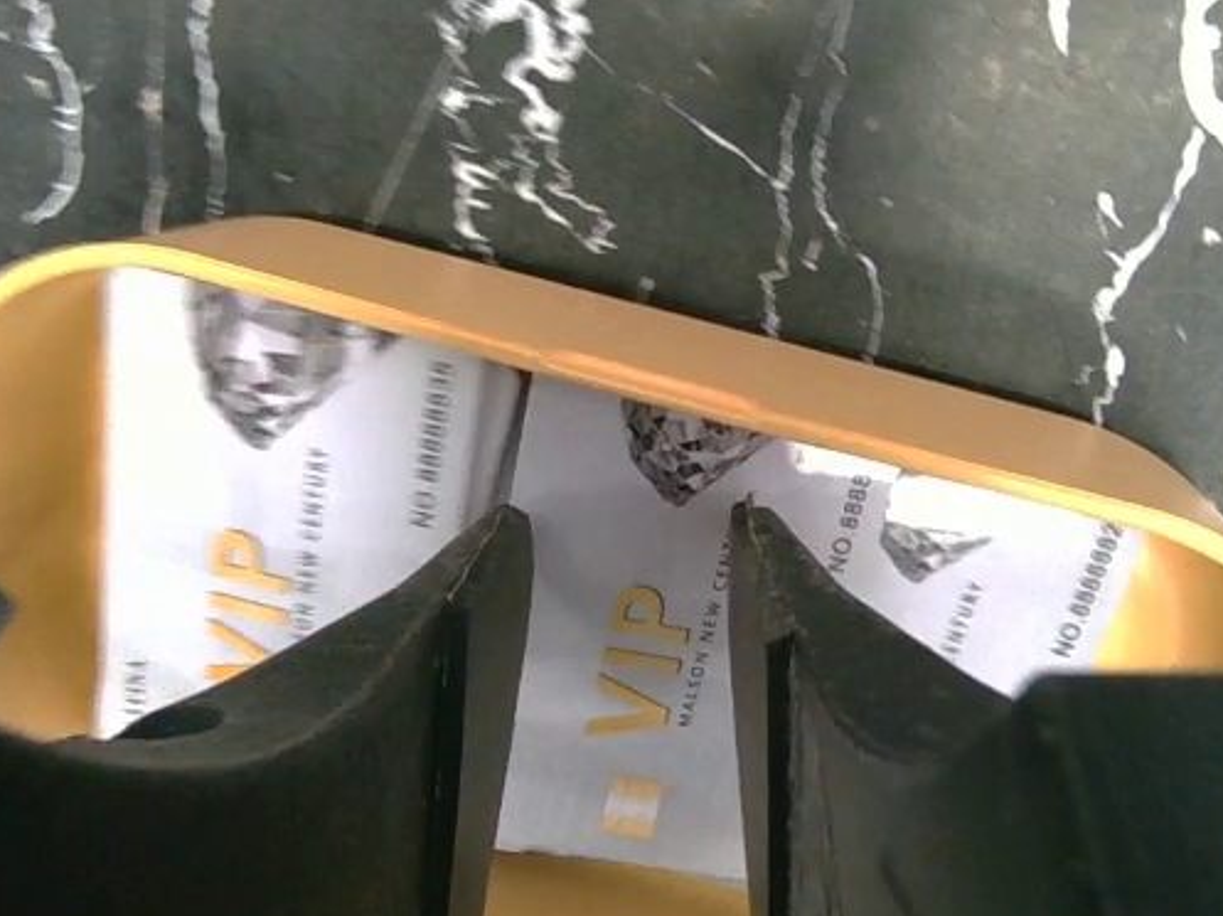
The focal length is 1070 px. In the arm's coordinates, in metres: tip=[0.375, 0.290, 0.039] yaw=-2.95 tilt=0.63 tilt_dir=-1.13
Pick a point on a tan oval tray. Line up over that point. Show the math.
Tan oval tray: pixel (444, 294)
Spot straight below the gripper: (632, 510)
Error right in the image: about -0.022 m
Error up in the image: about 0.034 m
Image right, in the arm's axes = (cos(yaw), sin(yaw)) = (cos(-2.95), sin(-2.95)) = (-0.982, -0.190)
Image up, in the arm's axes = (-sin(yaw), cos(yaw)) = (0.190, -0.982)
Move = error right * image right + error up * image up = -0.022 * (-0.982, -0.190) + 0.034 * (0.190, -0.982) = (0.028, -0.029) m
New position = tip + move = (0.375, 0.290) + (0.028, -0.029) = (0.403, 0.261) m
Distance to move = sqrt(0.028^2 + (-0.029)^2) = 0.040 m
Lined up before the move (within 0.02 m)? 0.040 >= 0.02, so no
